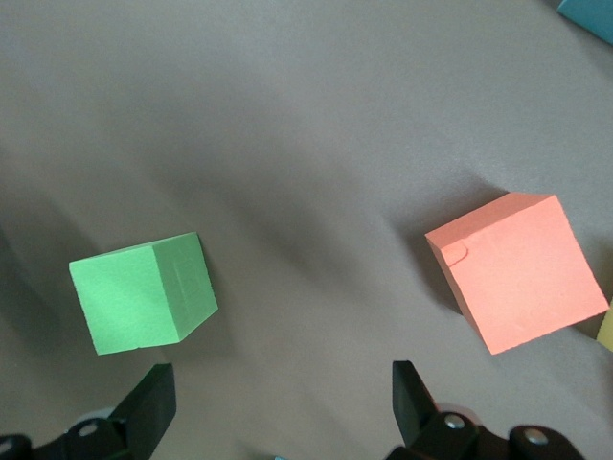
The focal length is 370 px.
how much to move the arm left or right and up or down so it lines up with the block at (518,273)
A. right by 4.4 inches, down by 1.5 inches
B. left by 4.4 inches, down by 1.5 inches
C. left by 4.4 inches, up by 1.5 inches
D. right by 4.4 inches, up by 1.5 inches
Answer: D
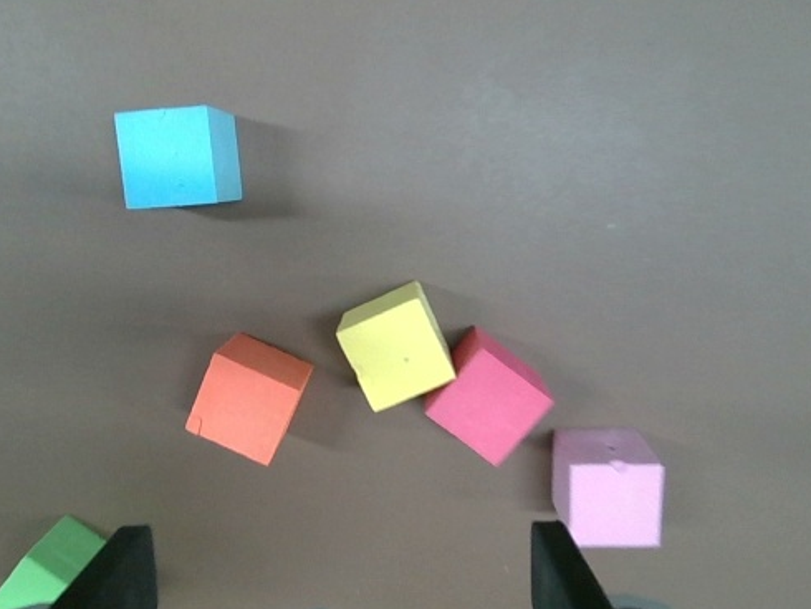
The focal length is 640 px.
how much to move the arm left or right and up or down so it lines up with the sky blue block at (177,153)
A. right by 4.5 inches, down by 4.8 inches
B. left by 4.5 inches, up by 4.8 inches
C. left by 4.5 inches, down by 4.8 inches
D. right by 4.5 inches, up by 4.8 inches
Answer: B
